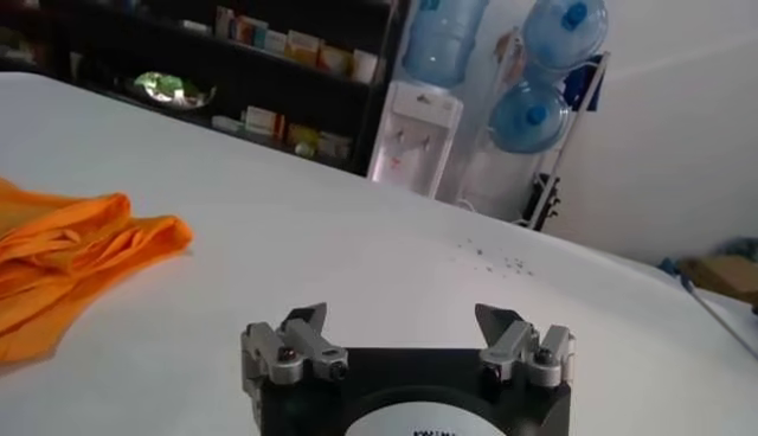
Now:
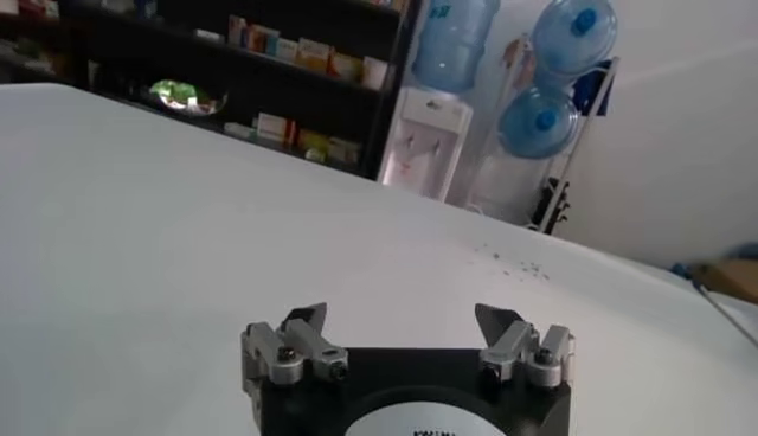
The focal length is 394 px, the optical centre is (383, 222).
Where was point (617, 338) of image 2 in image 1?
[603, 337]
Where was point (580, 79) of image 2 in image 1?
[571, 74]
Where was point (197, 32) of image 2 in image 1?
[183, 23]
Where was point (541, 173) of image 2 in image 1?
[532, 168]
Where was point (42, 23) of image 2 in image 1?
[21, 11]
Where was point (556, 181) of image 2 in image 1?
[546, 177]
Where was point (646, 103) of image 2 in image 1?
[636, 99]
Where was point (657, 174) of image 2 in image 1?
[647, 170]
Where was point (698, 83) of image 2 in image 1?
[688, 79]
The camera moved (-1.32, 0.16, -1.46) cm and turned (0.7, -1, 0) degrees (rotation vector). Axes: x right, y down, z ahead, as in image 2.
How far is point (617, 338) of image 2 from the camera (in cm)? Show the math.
In image 1: (603, 337)
Lens distortion: small
With the camera's turn undone = (603, 337) rotated by (-0.7, 1, 0) degrees = (613, 343)
Disparity in y = 343 - 338 = 5 px, too small to triangulate
Depth ≈ 43.3 cm
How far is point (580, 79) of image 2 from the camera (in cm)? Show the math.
In image 1: (571, 74)
Lens distortion: small
With the camera's turn undone = (571, 74) rotated by (-0.7, 1, 0) degrees = (579, 78)
Disparity in x = 579 - 580 = -1 px, too small to triangulate
Depth ≈ 146.1 cm
